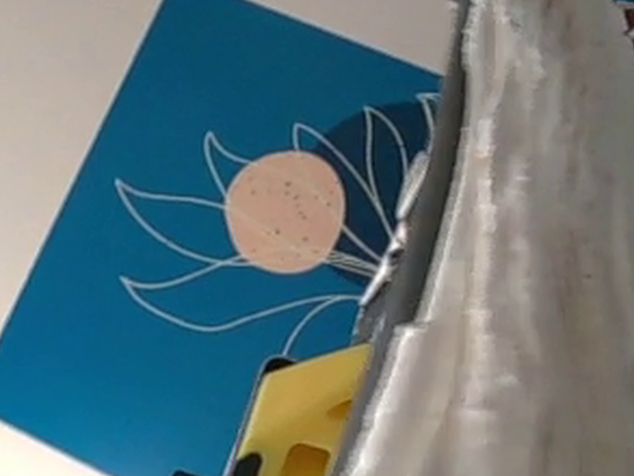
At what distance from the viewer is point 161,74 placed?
2.446ft

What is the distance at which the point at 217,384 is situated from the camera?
0.68 meters

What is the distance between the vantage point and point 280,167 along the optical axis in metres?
0.71

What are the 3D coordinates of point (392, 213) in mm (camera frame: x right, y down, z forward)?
(62, -19, 693)

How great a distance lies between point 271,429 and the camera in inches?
7.53

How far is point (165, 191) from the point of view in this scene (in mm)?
723

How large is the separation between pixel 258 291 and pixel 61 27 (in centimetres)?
29.6

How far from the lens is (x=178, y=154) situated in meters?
0.73

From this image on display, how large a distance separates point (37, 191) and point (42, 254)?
0.181ft

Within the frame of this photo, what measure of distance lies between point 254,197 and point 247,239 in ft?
0.12

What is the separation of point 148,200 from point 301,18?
7.89 inches

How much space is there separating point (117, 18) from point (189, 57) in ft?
0.25

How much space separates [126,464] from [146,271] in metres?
0.16

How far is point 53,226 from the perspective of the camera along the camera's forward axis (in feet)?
2.39

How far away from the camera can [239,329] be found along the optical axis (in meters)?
0.69

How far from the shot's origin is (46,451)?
687 millimetres

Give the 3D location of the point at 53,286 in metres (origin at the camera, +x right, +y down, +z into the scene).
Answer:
(-0.222, 0.042, 0.718)

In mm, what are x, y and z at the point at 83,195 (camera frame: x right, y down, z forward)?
(-198, -34, 732)
